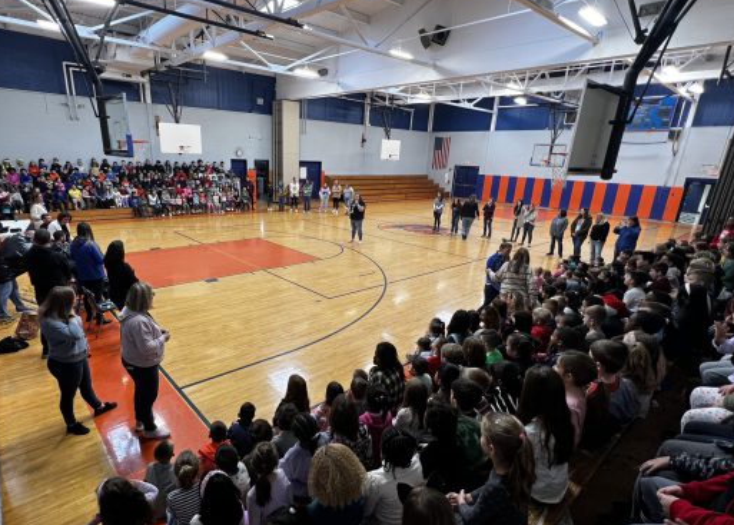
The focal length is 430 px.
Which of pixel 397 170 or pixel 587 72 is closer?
pixel 587 72

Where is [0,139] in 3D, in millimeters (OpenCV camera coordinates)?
(-12128, -4043, 13613)

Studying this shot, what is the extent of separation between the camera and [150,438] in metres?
3.66

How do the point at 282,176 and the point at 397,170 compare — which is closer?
the point at 282,176

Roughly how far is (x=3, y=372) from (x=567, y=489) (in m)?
5.67

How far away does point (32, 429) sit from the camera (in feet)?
12.0

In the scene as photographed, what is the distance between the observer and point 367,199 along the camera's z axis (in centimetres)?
2410

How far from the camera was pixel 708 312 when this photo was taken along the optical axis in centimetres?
486

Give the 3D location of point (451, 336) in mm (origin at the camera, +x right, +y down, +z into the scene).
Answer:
(855, 786, 4523)

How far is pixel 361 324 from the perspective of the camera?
261 inches

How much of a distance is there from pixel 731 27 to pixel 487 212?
6.71 meters

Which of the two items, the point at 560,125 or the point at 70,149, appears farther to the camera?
the point at 560,125

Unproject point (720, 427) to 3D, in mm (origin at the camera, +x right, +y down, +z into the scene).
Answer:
(2292, 1088, 2954)

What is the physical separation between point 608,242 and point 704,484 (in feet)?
48.2

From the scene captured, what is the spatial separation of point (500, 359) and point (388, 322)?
3.15m

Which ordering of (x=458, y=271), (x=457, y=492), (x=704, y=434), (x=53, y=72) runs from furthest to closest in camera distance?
(x=53, y=72) > (x=458, y=271) > (x=704, y=434) > (x=457, y=492)

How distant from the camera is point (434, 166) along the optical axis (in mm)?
28934

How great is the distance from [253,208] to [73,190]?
275 inches

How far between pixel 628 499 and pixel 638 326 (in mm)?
1660

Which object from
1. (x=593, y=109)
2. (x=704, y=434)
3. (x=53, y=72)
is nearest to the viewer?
(x=704, y=434)

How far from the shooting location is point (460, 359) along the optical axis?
11.9 feet

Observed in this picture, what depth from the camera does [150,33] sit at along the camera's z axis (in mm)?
10880

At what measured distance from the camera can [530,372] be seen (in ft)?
7.98
